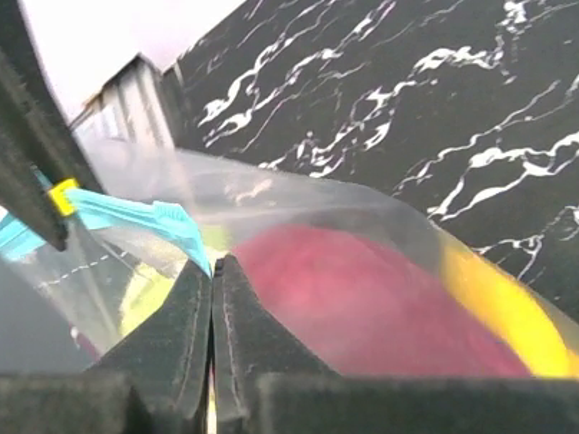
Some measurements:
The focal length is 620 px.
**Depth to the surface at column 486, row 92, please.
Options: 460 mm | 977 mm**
460 mm

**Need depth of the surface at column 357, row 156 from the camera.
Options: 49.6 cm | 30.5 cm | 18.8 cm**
49.6 cm

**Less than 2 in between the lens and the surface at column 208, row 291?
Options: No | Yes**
No

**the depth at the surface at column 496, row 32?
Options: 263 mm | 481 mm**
481 mm

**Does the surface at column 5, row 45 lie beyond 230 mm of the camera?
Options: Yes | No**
No

